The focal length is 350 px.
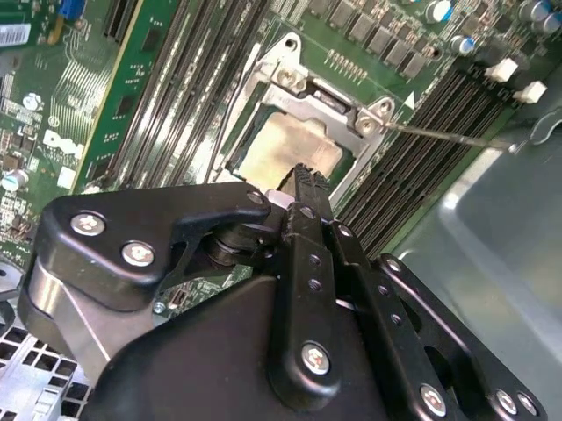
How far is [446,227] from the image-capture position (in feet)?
0.635

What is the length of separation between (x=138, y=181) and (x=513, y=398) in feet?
0.577

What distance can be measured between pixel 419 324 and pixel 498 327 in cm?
6.7

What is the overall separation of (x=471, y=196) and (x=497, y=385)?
129 mm

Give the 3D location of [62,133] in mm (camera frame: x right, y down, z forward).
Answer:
(-108, -37, 172)

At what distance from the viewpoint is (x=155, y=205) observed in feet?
0.279

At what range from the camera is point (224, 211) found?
9.9 centimetres

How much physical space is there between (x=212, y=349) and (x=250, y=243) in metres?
0.050

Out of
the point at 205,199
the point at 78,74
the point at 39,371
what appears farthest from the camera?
the point at 39,371

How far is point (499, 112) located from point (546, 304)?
9.7 cm

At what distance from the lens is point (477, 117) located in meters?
0.177

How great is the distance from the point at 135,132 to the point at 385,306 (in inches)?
5.62

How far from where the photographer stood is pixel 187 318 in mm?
66

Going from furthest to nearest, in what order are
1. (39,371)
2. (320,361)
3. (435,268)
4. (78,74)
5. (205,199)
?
(39,371) → (435,268) → (78,74) → (205,199) → (320,361)

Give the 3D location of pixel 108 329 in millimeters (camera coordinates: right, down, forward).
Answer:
(-31, 22, 63)

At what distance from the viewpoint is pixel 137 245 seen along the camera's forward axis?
71mm

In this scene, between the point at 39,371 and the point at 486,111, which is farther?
the point at 39,371

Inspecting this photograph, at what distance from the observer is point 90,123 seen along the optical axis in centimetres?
17.0

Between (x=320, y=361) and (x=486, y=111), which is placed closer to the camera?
(x=320, y=361)

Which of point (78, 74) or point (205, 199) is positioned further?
point (78, 74)

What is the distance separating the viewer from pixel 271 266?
10.0cm

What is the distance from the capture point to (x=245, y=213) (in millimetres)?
104

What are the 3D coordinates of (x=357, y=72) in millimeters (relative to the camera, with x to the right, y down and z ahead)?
(37, -65, 165)
